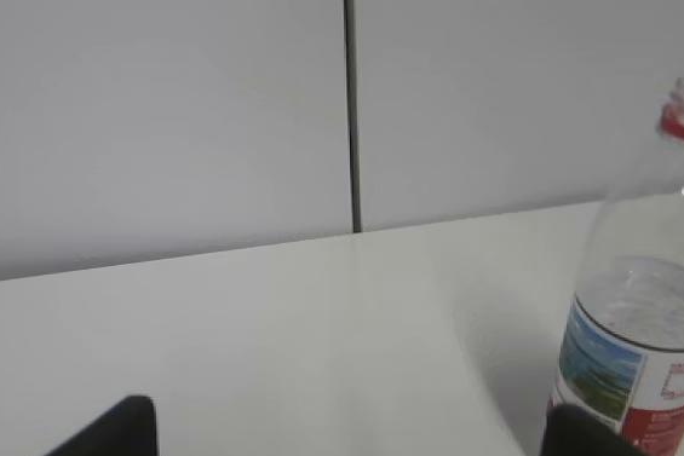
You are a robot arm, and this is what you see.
In this picture, how far from the camera is the bottle?
(a) 0.912 m
(b) 0.241 m
(c) 0.375 m
(d) 0.585 m
b
How far sideways must you move the gripper to be aligned with the bottle?
(a) right 0.120 m
(b) left 0.120 m
a
